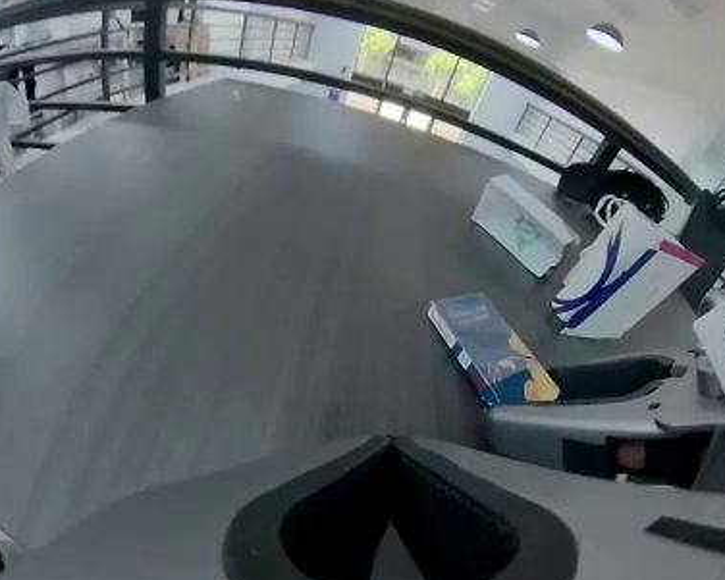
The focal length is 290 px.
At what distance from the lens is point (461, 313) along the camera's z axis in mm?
207

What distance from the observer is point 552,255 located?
0.28 metres

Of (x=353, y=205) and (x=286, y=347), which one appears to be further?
(x=353, y=205)

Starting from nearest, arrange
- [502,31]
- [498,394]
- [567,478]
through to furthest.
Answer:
[567,478], [498,394], [502,31]

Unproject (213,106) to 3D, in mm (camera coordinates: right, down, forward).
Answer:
(-255, -305, 420)

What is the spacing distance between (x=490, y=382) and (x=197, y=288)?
0.640ft

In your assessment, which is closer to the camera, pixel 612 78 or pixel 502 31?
pixel 612 78

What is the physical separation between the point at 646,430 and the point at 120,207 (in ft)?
1.20

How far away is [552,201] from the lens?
22.21 inches

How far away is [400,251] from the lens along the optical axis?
26.1cm

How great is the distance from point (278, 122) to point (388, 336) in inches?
16.19

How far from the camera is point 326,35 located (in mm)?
5033

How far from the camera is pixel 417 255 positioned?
26.4 cm

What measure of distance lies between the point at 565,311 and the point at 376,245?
19.4 centimetres

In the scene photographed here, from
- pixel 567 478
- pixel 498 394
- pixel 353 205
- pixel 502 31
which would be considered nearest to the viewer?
pixel 567 478

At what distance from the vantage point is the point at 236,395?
0.14 metres

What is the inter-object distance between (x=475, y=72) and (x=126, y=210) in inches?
285.52

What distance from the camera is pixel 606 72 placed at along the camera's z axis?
3.24 meters

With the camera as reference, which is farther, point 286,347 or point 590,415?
point 286,347

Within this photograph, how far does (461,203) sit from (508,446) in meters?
0.33

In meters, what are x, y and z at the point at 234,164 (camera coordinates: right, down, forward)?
(-0.143, -0.138, 0.297)

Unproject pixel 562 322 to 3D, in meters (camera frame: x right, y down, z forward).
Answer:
(0.198, 0.033, 0.252)

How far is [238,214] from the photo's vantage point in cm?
23.9
